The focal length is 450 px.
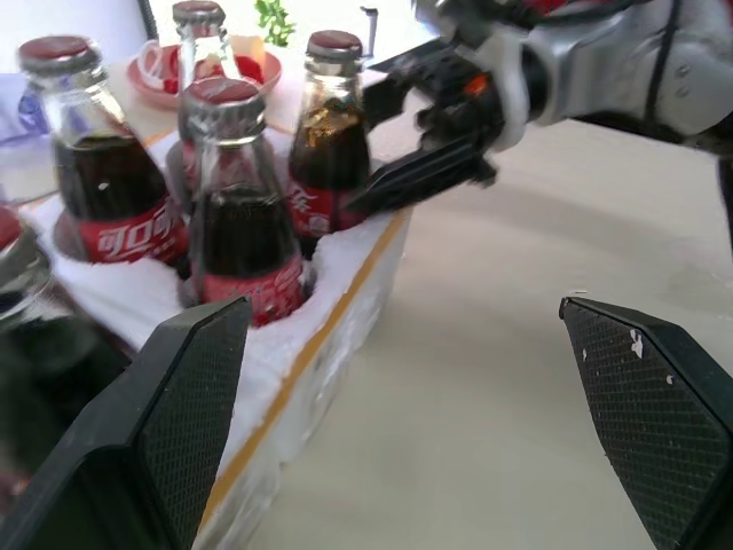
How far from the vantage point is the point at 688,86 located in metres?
0.229

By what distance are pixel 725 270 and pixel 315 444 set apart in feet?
1.253

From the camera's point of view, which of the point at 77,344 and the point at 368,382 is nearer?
the point at 77,344

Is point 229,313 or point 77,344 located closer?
point 229,313

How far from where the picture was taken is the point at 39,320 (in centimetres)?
11.8

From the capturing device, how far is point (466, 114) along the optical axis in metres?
0.233

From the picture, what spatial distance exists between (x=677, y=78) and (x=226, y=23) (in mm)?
240

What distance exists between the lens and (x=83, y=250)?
0.217m

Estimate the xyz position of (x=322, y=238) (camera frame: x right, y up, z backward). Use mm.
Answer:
(-22, 20, -240)

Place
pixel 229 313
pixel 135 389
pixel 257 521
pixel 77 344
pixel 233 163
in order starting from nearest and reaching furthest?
pixel 135 389 → pixel 229 313 → pixel 77 344 → pixel 233 163 → pixel 257 521

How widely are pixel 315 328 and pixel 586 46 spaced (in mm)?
203

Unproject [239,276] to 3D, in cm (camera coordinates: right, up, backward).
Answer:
(-5.3, 0.0, -19.2)

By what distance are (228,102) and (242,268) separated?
2.62 inches

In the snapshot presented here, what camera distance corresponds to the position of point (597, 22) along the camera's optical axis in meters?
0.237

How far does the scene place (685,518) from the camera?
64mm

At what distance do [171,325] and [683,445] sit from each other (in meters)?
0.081

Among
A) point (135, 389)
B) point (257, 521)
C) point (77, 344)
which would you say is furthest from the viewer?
point (257, 521)

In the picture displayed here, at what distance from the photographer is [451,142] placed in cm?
23.4

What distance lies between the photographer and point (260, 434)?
0.167 meters

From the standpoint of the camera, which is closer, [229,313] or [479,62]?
[229,313]

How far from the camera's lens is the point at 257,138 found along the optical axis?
0.562ft

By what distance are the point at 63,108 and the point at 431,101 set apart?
17.9 centimetres

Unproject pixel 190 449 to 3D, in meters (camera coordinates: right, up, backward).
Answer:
(-0.027, -0.026, -0.069)
